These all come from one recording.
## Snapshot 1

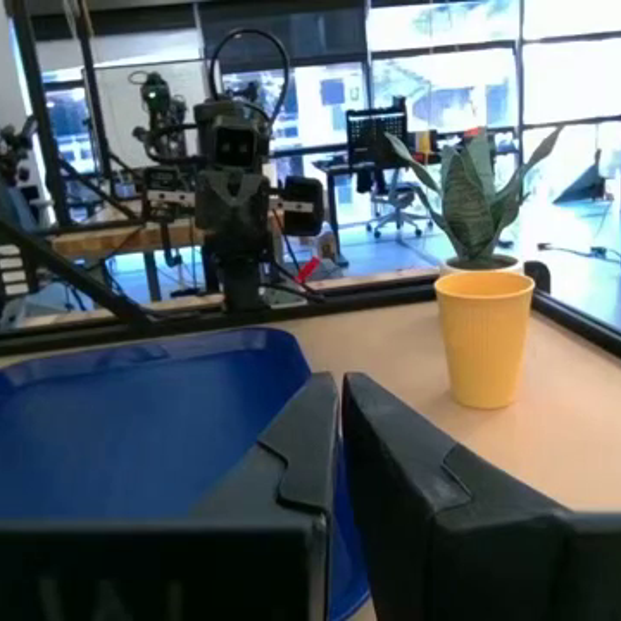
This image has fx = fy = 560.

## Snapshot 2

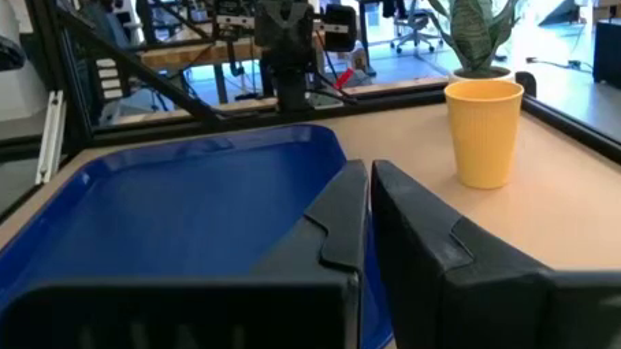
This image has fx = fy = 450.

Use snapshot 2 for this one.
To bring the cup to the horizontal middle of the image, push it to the left.
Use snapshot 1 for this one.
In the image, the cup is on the right.
